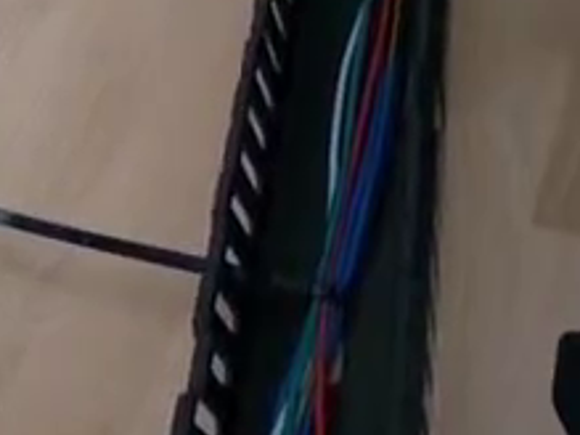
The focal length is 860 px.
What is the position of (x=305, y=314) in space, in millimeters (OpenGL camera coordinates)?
(4, -26, -229)

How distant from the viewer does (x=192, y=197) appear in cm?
26.2

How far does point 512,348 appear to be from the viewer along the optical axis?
0.715 feet

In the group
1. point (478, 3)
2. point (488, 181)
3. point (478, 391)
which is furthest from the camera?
point (478, 3)

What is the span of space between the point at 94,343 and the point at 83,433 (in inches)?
1.04

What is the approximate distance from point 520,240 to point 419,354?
4.4 centimetres

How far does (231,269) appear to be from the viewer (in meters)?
0.221

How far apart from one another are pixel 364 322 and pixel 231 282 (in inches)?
1.41

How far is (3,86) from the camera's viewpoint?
1.001ft

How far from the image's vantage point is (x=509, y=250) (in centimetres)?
23.2

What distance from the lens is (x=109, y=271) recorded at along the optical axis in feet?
0.836

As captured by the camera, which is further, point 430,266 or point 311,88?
point 311,88

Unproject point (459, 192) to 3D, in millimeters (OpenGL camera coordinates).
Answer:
(46, 7, -244)

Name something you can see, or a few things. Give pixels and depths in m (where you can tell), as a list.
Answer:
- cables [358,221]
- slotted channel [252,277]: 0.234 m
- tabletop [17,38]: 0.316 m

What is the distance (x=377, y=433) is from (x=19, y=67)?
0.188 metres

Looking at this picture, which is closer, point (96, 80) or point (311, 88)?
point (311, 88)

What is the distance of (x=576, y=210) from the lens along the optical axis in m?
0.233

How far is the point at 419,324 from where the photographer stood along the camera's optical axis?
8.58 inches
